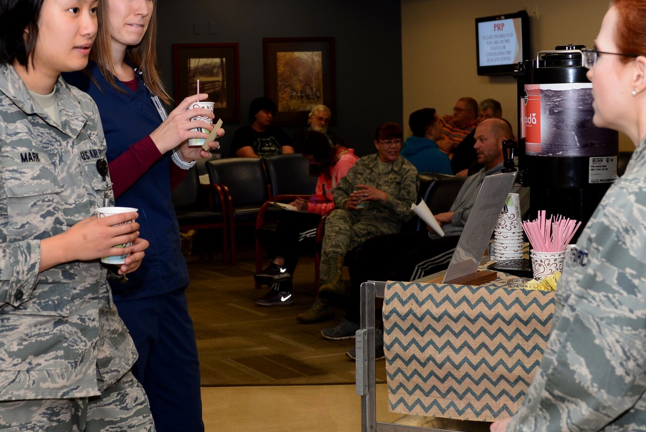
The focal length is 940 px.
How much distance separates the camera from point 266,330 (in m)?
6.12

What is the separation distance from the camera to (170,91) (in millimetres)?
10904

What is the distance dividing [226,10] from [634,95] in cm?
1119

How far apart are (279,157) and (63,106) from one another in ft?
24.2

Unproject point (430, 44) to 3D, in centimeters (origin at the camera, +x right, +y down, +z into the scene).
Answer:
(144, -230, 1260)

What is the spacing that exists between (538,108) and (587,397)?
137cm

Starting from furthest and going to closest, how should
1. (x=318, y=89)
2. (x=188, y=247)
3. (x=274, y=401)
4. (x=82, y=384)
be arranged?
1. (x=318, y=89)
2. (x=188, y=247)
3. (x=274, y=401)
4. (x=82, y=384)

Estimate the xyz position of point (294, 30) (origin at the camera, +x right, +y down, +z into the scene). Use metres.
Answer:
(-0.38, -2.47, 12.49)

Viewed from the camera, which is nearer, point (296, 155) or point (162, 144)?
point (162, 144)

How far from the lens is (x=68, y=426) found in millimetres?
1743

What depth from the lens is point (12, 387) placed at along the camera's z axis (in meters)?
1.64

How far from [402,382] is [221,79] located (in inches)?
398

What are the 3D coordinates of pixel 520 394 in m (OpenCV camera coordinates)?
(0.47, 0.43, 2.27)

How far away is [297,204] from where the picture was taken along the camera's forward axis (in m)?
7.26

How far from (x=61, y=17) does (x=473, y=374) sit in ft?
4.13

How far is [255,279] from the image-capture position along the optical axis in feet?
24.3

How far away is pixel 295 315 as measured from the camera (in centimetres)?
659

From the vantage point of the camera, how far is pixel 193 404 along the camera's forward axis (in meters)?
2.31

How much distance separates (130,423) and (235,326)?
4.36 metres

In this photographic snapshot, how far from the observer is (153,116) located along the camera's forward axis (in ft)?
7.41

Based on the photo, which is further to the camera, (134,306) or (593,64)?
(134,306)

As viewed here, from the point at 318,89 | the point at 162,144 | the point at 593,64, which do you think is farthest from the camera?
the point at 318,89

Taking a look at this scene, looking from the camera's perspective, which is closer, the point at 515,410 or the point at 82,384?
the point at 82,384
